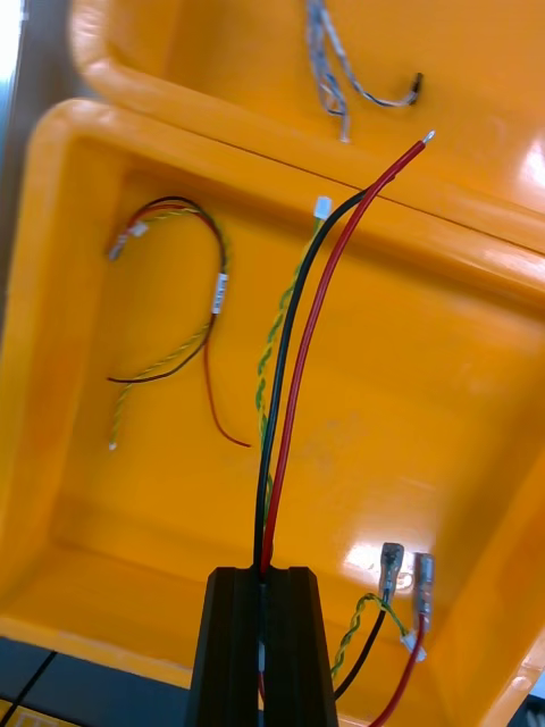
Q: For point (497, 253) and point (160, 272), whose distance to the camera is larger? Answer in JSON.
A: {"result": "point (160, 272)"}
Q: Let me know the depth of point (425, 668). I need it in cm. Answer in JSON.
A: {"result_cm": 33.1}
Q: Say which is nearer to the lens: point (151, 548) or point (92, 286). Answer in JSON.
A: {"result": "point (92, 286)"}
Q: For this image, determine the depth of point (489, 336). I need it in cm. Answer in JSON.
A: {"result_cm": 27.2}
Q: what is distance of point (519, 677) to the camera
I need it in cm. Answer in JSON.
A: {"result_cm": 26.5}
Q: Please determine how far apart point (497, 253) and point (92, 286) are. I need it in cm. Answer in JSON.
A: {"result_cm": 21.4}
